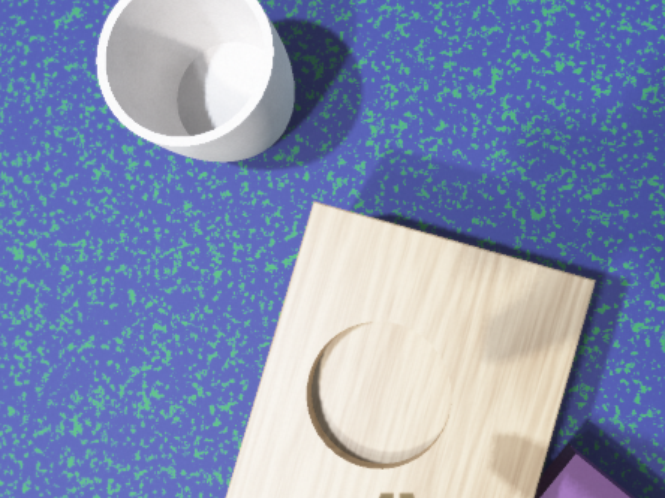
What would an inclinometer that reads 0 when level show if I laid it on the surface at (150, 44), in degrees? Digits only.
86
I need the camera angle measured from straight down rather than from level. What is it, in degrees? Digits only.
12
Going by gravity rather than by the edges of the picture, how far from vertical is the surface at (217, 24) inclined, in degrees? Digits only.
9
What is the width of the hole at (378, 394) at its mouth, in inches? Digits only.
1.5
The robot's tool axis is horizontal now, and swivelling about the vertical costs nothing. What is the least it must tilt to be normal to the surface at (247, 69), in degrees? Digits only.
90
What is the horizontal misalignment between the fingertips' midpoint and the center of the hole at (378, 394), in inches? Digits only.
0.7
